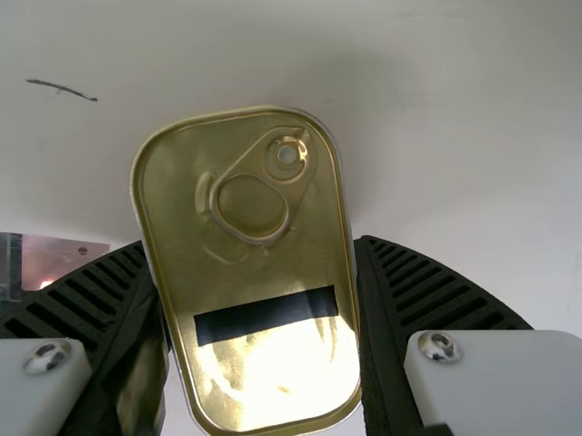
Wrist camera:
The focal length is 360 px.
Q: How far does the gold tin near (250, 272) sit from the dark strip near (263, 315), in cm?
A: 1.3 cm
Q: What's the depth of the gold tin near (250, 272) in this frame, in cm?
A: 9.9 cm
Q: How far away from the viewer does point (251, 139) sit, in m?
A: 0.095 m
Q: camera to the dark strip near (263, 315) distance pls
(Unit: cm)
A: 10.1 cm
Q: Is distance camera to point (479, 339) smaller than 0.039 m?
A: no
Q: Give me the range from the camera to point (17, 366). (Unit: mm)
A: 62 mm
